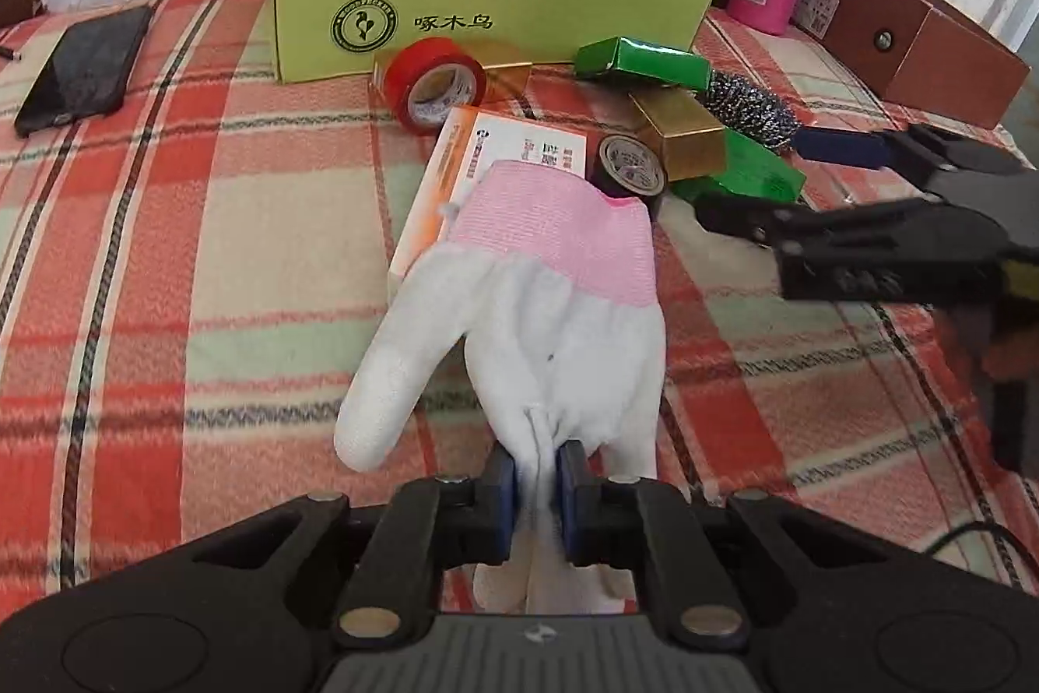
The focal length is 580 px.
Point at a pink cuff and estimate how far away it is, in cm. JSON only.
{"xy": [560, 225], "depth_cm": 19.4}
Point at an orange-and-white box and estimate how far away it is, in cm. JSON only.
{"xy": [479, 139], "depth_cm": 24.4}
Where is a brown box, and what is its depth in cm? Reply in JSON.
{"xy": [914, 28], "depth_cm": 39.5}
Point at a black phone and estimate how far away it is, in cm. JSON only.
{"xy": [85, 67], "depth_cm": 24.8}
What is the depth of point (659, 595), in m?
0.066
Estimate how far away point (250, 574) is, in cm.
6.5
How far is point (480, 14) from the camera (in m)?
0.290
